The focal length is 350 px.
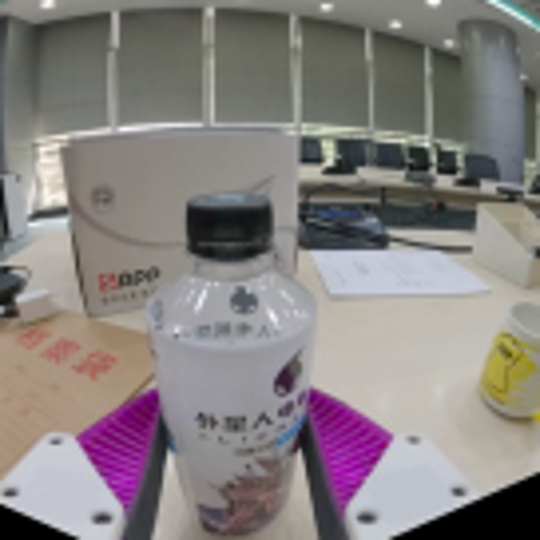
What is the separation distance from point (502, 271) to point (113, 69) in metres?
5.29

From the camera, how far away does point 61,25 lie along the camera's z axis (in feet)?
11.43

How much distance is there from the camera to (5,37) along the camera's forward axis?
259.4cm

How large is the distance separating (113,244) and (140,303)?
89mm

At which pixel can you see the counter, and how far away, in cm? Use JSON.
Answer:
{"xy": [387, 339], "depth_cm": 38.2}

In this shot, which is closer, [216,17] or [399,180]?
[399,180]

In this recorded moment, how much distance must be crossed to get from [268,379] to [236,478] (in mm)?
52

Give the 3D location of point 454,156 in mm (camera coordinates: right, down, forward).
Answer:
(3510, -2051, 5576)

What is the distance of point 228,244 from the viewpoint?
0.325ft

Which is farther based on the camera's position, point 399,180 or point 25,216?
point 25,216

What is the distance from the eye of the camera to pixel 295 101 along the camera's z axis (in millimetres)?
4917

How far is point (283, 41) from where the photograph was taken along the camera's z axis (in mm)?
4508

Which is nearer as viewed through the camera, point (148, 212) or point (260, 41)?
point (148, 212)

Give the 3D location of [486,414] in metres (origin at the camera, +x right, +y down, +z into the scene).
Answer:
(0.202, 0.134, 0.250)

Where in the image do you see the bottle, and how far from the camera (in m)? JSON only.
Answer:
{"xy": [228, 371], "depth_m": 0.097}

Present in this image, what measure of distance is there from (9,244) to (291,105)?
14.426ft

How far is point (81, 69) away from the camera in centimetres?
388.6

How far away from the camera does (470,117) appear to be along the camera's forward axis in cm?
398.7

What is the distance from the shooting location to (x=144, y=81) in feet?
14.02

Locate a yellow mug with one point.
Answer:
(530, 363)
